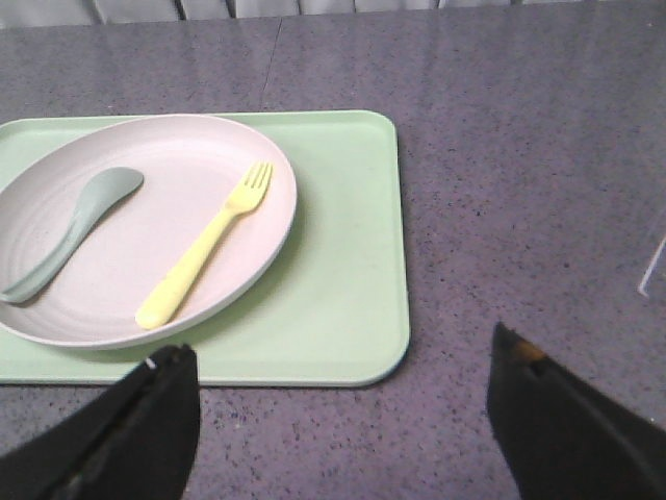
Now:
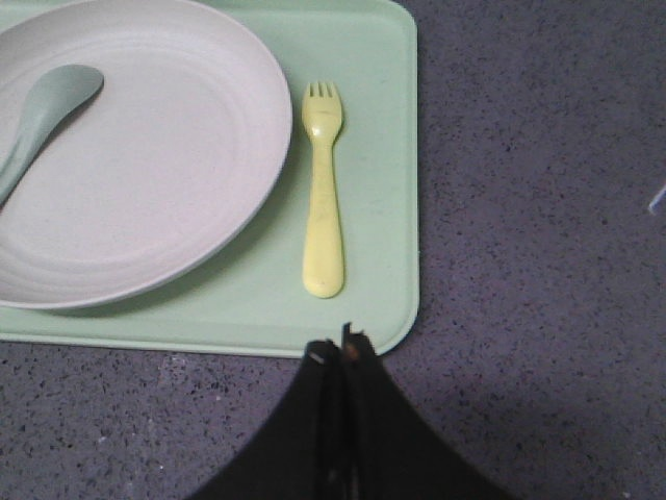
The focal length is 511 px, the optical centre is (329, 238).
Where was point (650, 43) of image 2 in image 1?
[590, 130]
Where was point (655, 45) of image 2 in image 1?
[594, 131]
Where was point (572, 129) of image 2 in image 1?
[531, 197]
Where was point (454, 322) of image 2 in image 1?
[443, 351]
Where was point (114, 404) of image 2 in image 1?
hidden
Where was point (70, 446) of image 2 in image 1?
hidden
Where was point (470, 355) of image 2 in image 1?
[459, 379]
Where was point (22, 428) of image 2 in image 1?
hidden
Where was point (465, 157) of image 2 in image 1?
[443, 222]
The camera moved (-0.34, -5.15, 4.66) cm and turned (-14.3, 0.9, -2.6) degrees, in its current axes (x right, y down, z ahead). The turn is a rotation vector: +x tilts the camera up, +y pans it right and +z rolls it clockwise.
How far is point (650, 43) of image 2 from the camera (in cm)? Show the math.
Match in image 1: (590, 130)
Lens distortion: small
Corrected for the turn = (590, 130) rotated by (14.3, -0.9, 2.6) degrees = (610, 1)
Disparity in y = 1 - 43 = -42 px
Pixels from centre = 1 - 238 = -237 px
Depth = (focal length * move down - pixels from centre * move ahead) / disparity = (511 * (-5.15) - (-237) * 4.66) / (-42) = (-2631.65 - (-1104.42)) / (-42) = -1527.23 / (-42) = 36.4 cm
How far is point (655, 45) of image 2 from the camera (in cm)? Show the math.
Match in image 1: (594, 131)
Lens distortion: small
Corrected for the turn = (594, 131) rotated by (14.3, -0.9, 2.6) degrees = (614, 3)
Disparity in y = 3 - 45 = -42 px
Pixels from centre = 3 - 238 = -235 px
Depth = (focal length * move down - pixels from centre * move ahead) / disparity = (511 * (-5.15) - (-235) * 4.66) / (-42) = (-2631.65 - (-1095.1)) / (-42) = -1536.55 / (-42) = 36.6 cm
